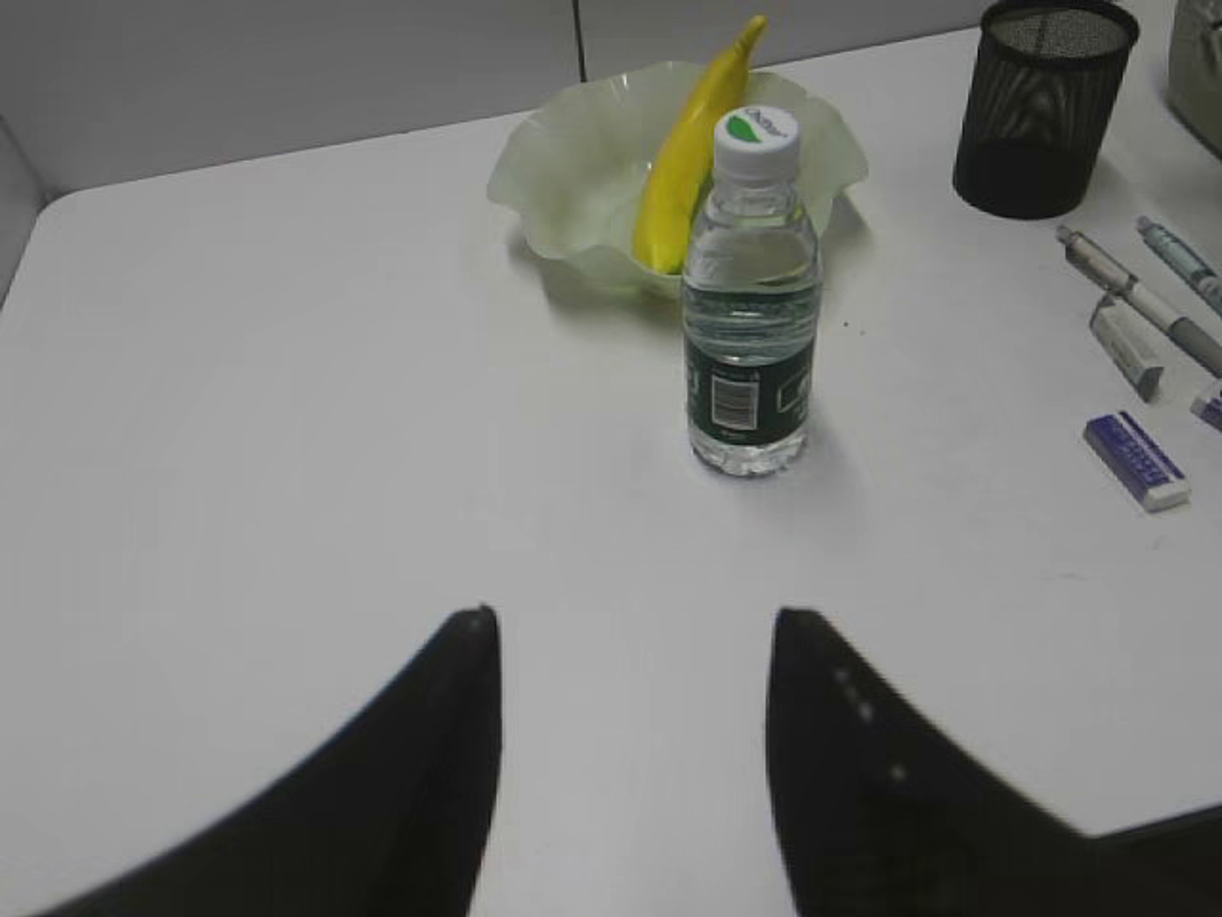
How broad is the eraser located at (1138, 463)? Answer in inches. 0.9
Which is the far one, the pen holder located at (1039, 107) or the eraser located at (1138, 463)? pen holder
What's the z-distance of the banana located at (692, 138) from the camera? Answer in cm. 56.9
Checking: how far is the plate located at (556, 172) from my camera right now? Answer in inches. 23.4
